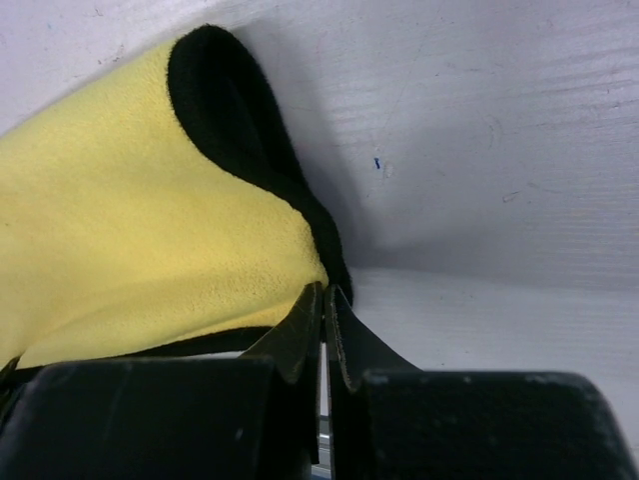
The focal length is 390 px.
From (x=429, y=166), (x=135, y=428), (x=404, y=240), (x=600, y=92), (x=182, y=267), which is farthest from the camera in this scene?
(x=182, y=267)

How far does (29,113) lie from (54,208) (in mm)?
45

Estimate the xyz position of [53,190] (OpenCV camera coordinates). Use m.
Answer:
(-0.129, -0.026, 0.182)

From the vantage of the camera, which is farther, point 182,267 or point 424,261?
point 182,267

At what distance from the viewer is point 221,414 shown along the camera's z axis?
0.031 m

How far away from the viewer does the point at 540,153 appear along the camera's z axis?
11.2 centimetres

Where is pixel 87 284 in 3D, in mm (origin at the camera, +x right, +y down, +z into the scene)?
(-140, 22, 227)

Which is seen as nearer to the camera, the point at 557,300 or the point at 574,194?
the point at 574,194

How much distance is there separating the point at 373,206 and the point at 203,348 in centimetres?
12.3

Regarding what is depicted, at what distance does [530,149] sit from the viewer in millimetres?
112

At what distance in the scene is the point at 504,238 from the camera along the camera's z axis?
13.2 centimetres

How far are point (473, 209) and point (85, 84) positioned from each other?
0.156 meters

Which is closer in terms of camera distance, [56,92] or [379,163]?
[379,163]

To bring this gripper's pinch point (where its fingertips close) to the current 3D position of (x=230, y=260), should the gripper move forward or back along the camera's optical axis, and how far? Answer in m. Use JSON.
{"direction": "forward", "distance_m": 0.021}

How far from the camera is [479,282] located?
0.145 metres

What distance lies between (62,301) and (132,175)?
140 mm

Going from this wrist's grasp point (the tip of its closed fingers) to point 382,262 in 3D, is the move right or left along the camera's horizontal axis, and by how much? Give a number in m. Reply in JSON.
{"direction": "right", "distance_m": 0.023}

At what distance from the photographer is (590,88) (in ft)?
0.324

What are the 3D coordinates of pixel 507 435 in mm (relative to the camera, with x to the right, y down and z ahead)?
(14, 15, 30)

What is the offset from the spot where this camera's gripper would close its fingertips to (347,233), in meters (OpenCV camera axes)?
(0.009, -0.023, 0.004)

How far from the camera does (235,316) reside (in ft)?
0.607

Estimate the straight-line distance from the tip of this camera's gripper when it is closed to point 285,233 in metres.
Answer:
0.027

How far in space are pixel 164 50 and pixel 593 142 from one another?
131 millimetres

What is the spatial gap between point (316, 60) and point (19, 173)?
15.2cm

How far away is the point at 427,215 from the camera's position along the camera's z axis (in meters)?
0.137

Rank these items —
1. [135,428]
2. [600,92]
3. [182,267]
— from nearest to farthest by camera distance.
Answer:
[135,428] < [600,92] < [182,267]

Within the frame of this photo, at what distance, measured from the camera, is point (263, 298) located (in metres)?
0.170
